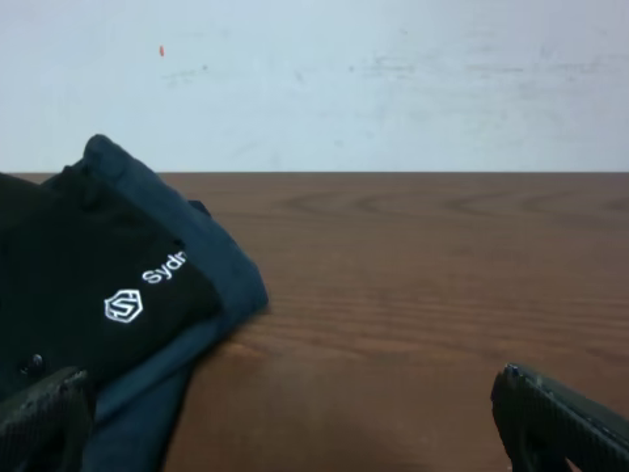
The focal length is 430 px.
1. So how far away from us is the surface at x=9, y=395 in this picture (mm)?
I'd say 203 millimeters.
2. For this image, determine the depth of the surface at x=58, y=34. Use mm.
The surface at x=58, y=34 sits about 523 millimeters away.
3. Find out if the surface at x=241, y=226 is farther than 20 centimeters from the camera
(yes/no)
yes
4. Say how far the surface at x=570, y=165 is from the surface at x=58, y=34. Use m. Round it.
The distance is about 0.71 meters.
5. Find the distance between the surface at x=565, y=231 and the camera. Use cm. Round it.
It's roughly 48 centimeters from the lens.
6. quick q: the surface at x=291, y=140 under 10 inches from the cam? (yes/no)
no
